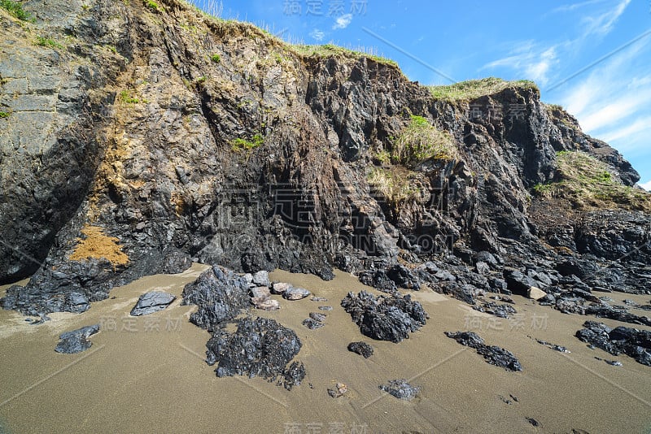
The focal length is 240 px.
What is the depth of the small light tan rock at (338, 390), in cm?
390.0
